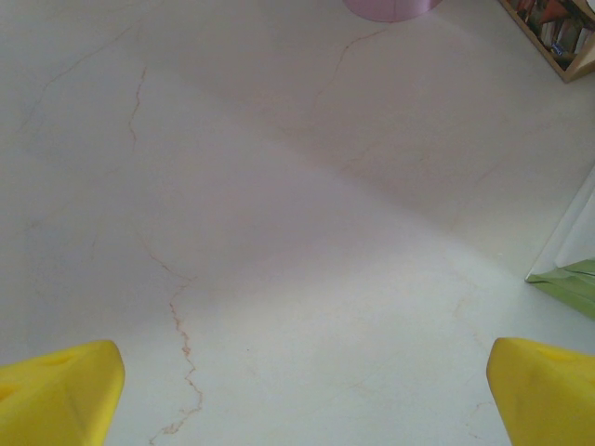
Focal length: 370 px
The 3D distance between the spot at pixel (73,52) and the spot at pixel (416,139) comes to thirty-nine centimetres.
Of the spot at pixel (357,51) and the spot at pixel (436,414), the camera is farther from the spot at pixel (357,51).
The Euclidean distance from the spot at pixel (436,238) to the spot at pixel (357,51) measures eighteen centimetres.
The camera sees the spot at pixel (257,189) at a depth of thirty-one centimetres.
